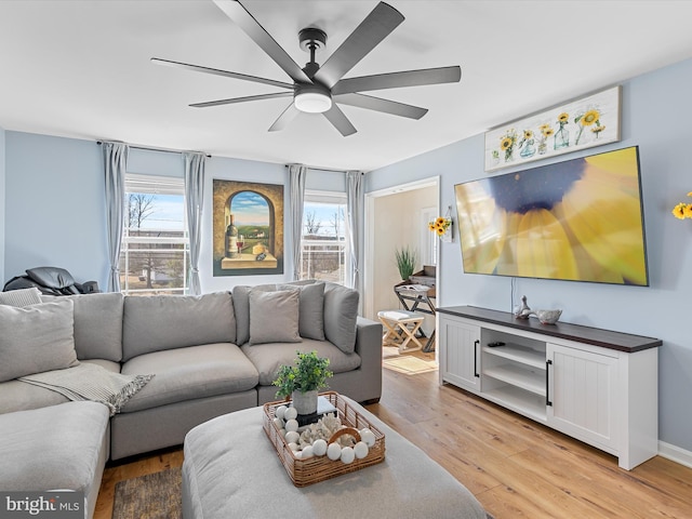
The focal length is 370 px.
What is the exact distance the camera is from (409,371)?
410 centimetres

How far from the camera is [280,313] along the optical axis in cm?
309

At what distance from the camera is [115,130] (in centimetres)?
367

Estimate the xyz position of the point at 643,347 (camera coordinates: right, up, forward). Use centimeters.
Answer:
(181, -54, 228)

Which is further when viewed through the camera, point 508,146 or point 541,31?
point 508,146

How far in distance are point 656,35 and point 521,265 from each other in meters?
1.74

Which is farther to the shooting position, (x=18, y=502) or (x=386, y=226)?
(x=386, y=226)

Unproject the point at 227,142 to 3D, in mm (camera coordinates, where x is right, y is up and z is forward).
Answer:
(-1291, 1279, 4082)

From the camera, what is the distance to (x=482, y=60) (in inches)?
90.7

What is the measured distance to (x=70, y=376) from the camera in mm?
2221

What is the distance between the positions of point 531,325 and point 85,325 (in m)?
3.26

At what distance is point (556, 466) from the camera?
2275mm

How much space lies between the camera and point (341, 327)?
9.97 ft

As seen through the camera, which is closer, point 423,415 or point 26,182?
point 423,415

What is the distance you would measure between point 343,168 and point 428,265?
1.97 m

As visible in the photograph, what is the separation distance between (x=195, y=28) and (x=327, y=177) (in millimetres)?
3500

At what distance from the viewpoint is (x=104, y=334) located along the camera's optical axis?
2.70 metres

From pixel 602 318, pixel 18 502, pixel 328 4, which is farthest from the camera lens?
pixel 602 318

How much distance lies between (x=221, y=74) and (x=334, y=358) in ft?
6.84

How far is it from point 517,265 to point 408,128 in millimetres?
1616

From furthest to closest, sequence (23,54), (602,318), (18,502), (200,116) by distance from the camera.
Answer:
(200,116) > (602,318) > (23,54) > (18,502)

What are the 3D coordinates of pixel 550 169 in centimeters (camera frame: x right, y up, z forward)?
(159, 70, 290)

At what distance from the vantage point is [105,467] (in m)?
2.27
